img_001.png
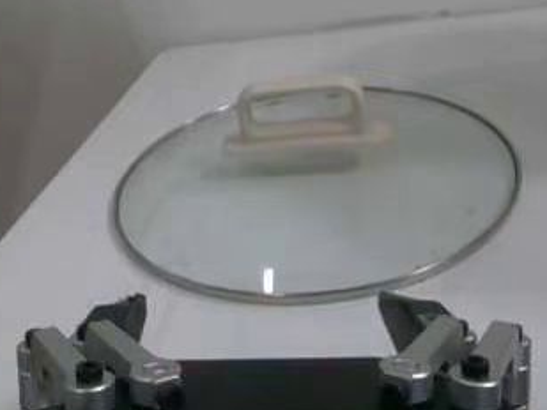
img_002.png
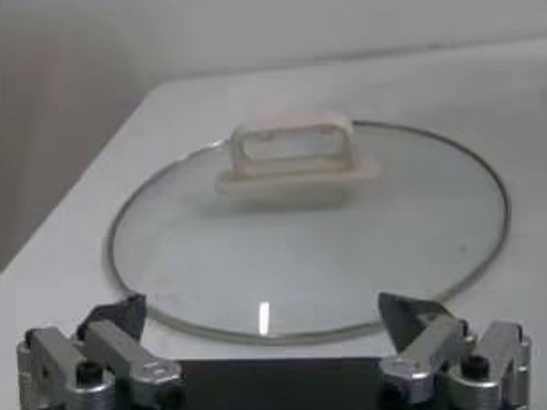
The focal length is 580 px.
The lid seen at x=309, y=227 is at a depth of 40.5 cm.
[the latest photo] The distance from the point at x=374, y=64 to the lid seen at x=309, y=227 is 35.7 cm.
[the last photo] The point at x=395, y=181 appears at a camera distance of 44.3 cm.
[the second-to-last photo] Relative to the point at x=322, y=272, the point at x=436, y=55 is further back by 25.8 cm.
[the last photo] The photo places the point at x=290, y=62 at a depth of 74.1 cm.
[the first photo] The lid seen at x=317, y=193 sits 39.6 cm from the camera.
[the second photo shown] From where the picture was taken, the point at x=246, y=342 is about 31.7 cm away.
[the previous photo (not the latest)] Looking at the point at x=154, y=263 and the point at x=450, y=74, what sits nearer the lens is the point at x=154, y=263.
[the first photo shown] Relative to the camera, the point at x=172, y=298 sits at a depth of 32.8 cm.
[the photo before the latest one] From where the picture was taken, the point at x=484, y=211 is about 35.8 cm away.
